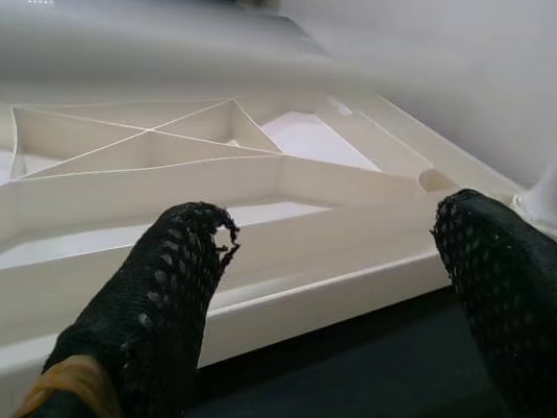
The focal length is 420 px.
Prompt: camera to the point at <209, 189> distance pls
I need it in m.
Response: 0.287 m

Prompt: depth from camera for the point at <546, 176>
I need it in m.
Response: 0.290 m

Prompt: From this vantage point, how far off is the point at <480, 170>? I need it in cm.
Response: 33.3 cm

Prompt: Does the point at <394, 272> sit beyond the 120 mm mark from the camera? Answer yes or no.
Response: yes

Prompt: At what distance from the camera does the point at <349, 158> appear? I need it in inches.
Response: 14.5 in

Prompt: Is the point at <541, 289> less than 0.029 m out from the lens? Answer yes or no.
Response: no

